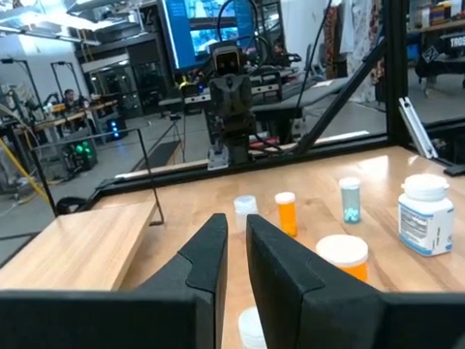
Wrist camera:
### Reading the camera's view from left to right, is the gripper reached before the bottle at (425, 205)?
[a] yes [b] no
a

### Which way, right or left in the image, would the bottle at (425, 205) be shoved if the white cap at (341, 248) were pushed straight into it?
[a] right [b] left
a

